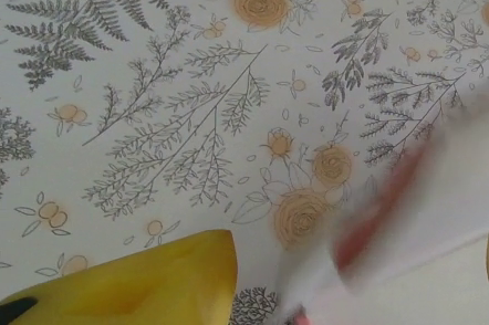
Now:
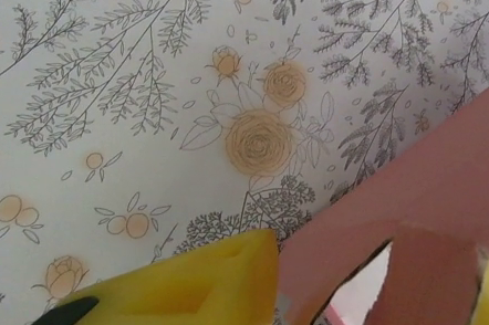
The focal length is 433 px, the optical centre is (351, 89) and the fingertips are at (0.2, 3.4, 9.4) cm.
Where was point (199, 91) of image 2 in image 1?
[253, 168]
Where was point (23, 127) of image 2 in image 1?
[98, 192]
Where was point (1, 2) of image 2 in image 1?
[95, 81]
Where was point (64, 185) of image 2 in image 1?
[126, 249]
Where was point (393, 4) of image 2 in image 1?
[435, 96]
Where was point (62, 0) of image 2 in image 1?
[144, 81]
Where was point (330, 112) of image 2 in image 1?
[372, 194]
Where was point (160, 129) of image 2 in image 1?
[216, 202]
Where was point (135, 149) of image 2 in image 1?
[191, 219]
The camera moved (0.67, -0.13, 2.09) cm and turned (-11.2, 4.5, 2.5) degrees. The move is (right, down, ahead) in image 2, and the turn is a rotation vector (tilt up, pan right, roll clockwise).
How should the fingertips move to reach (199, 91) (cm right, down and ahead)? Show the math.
Match in image 1: (253, 168)
Lens distortion: small
With the camera's turn undone = (253, 168) rotated by (11.2, -4.5, -2.5) degrees = (220, 88)
Disparity in x = 220 - 199 = 21 px
Pixels from centre = 220 - 351 = -131 px
Depth = (focal length * move right - pixels from centre * move ahead) / disparity = (433 * 0.67 - (-131) * 2.09) / 21 = (290.11 - (-273.79)) / 21 = 563.9 / 21 = 26.9 cm
Right of the camera = (x - centre x) * depth / focal length = (199 - 351) * 26.9 / 433 = -9.4 cm
Down from the camera = (y - centre y) * depth / focal length = (91 - 89) * 26.9 / 433 = 0.1 cm
Offset = (right, down, depth) - fingertips = (-9.4, 0.1, 26.9) - (0.2, 3.4, 9.4) = (-9.6, -3.3, 17.5) cm
Would closing now pinch that exact spot? no
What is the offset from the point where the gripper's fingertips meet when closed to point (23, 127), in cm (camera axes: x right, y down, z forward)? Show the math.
Match in image 1: (98, 192)
Lens distortion: small
With the camera's turn undone = (98, 192) rotated by (11.2, -4.5, -2.5) degrees = (62, 120)
Disparity in x = 62 - 23 = 39 px
Pixels from centre = 62 - 351 = -289 px
Depth = (focal length * move right - pixels from centre * move ahead) / disparity = (433 * 0.67 - (-289) * 2.09) / 39 = (290.11 - (-604.01)) / 39 = 894.12 / 39 = 22.9 cm
Right of the camera ~ -17.6 cm
Down from the camera ~ 2.1 cm
Offset = (right, down, depth) - fingertips = (-17.6, 2.1, 22.9) - (0.2, 3.4, 9.4) = (-17.8, -1.3, 13.5) cm
Would closing now pinch that exact spot? no
